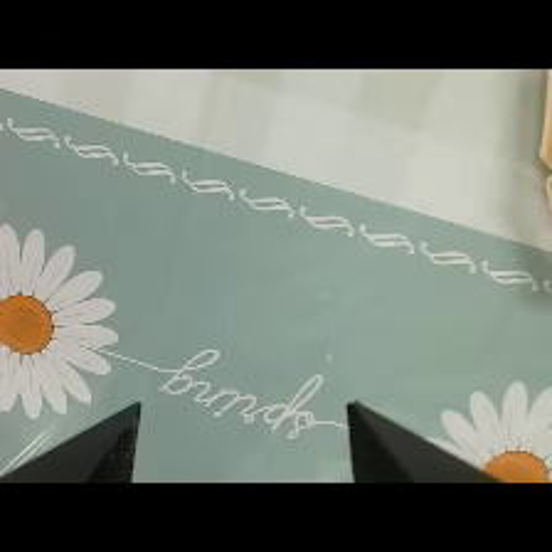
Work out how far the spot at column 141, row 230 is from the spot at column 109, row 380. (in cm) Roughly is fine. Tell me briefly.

9 centimetres or so.

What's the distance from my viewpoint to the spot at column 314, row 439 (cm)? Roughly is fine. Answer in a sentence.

Its depth is about 35 centimetres.

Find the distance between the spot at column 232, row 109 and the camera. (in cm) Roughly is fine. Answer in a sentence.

I'd say 31 centimetres.

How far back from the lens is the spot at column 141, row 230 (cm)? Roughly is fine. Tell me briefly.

Close to 33 centimetres.

